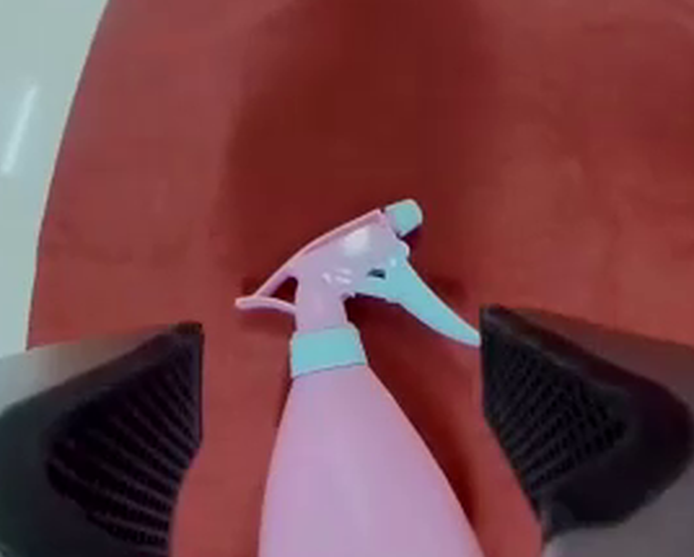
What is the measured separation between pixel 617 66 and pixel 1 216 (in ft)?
4.162

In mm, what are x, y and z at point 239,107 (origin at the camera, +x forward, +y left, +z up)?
(202, 62, 94)

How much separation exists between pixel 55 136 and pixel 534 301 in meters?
1.175

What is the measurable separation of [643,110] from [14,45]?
5.085ft

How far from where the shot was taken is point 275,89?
0.672 ft

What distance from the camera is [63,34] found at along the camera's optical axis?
2.915 ft

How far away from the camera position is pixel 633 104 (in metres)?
0.223

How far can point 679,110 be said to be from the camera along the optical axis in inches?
8.94

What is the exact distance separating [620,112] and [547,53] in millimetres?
67

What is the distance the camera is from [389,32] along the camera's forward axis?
0.215 m

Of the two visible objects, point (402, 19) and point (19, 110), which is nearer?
point (402, 19)

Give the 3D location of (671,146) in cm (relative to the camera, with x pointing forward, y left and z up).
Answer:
(22.4, -23.5, 7.5)

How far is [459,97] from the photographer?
21.3 cm

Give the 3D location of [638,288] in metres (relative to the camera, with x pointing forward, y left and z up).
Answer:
(0.209, -0.169, -0.017)

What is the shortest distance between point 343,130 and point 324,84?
0.033m

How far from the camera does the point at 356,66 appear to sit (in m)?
0.211

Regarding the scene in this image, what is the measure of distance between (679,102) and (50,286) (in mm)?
439

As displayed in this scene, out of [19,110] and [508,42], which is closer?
[508,42]

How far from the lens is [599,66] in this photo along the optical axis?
22.4 centimetres

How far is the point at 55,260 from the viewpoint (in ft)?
0.621

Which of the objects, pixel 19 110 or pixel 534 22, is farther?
pixel 19 110
